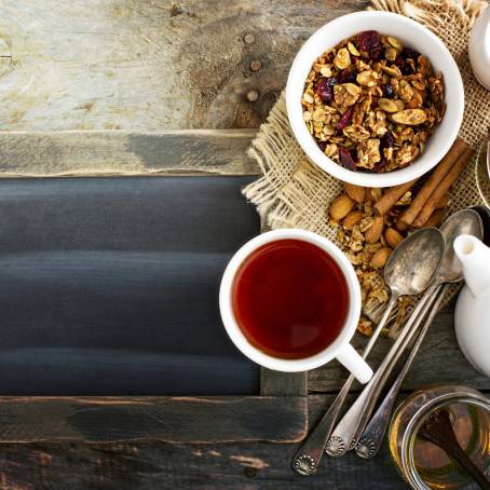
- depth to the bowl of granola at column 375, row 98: 0.621 meters.
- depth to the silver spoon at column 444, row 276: 0.645 meters.
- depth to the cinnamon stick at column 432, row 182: 0.643 meters.
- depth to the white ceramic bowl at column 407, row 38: 0.622 meters.
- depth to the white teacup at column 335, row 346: 0.594 meters.
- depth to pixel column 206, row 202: 0.666 meters.
